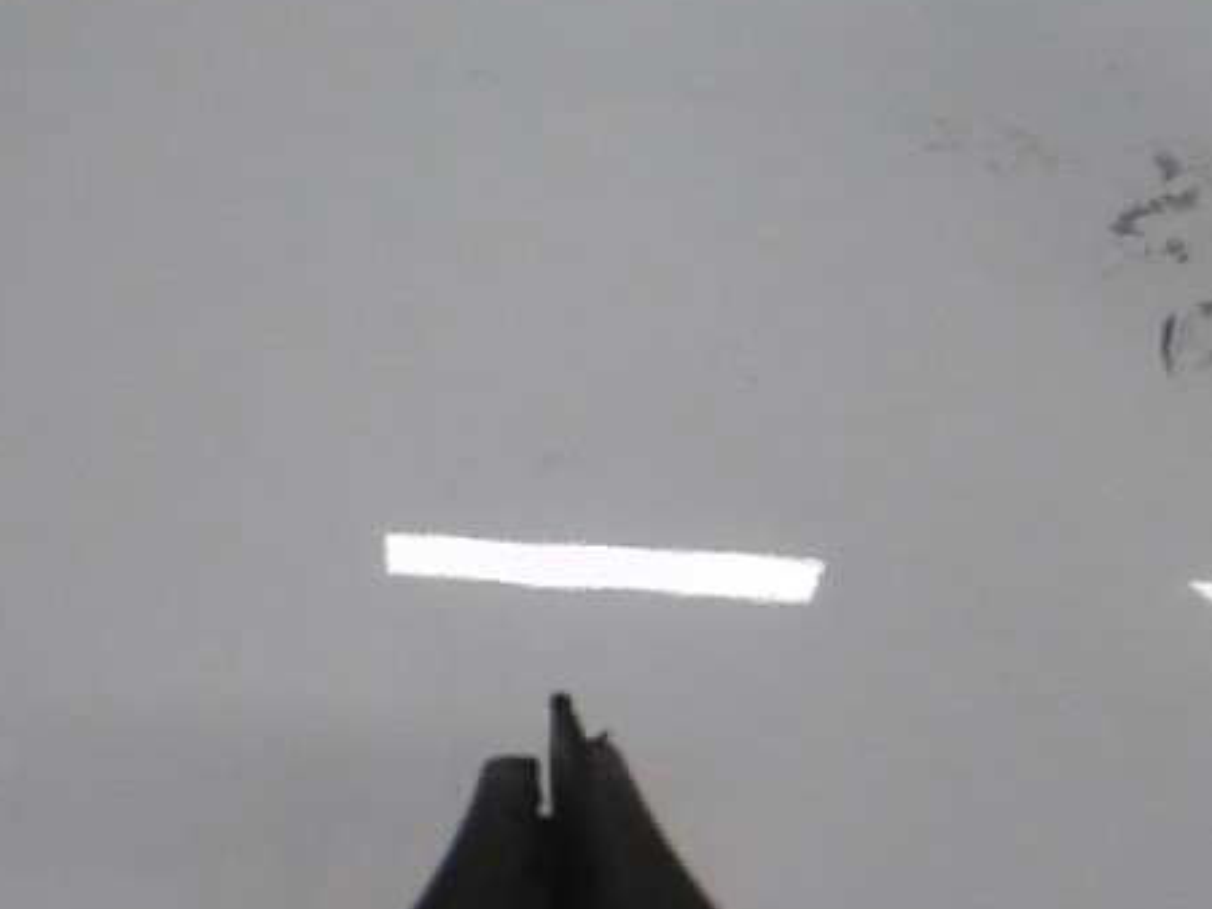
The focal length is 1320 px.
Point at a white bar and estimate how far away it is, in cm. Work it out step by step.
Pixel: (753, 576)
Edges: (384, 554), (819, 581)
Span in the image = √((819 − 384)² + (581 − 554)²) = 436 px
Physical span ≈ 11.0 cm
Distance = focal length × physical span ÷ span in the image = 1320 × 11.0 ÷ 436 = 33.3 cm
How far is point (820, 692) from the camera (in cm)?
33.2
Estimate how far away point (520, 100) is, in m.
0.35
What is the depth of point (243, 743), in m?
0.33
